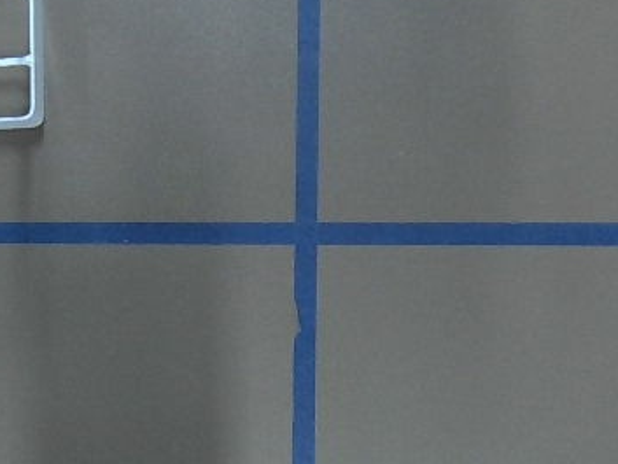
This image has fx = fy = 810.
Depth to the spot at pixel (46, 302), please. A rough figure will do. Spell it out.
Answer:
thirty-six centimetres
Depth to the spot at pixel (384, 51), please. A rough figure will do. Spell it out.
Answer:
thirty-seven centimetres
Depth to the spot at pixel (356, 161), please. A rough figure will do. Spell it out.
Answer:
thirty-six centimetres
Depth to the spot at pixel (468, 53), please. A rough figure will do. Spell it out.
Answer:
thirty-seven centimetres
